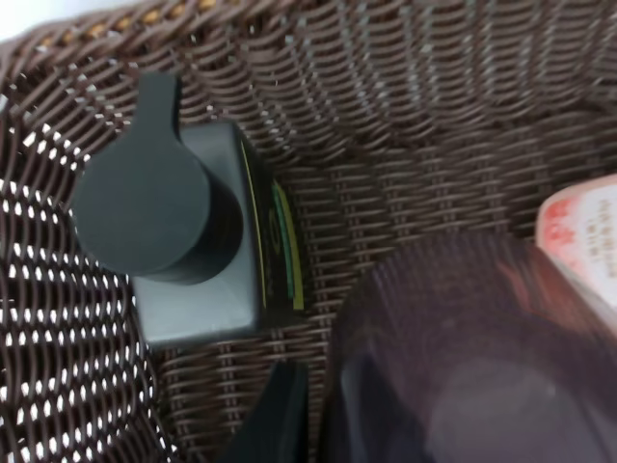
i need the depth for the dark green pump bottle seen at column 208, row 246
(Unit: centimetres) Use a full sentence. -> From where the picture was taken, the dark green pump bottle seen at column 208, row 246 is about 13.7 centimetres away.
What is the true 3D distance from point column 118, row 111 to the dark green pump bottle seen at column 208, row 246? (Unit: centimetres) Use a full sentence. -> The Euclidean distance from point column 118, row 111 to the dark green pump bottle seen at column 208, row 246 measures 12.6 centimetres.
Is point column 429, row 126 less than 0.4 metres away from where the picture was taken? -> yes
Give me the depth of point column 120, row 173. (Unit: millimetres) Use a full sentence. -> The estimated depth of point column 120, row 173 from the camera is 133 millimetres.
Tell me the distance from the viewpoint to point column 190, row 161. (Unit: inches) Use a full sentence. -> The camera is separated from point column 190, row 161 by 5.2 inches.
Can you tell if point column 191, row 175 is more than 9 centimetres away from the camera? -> yes
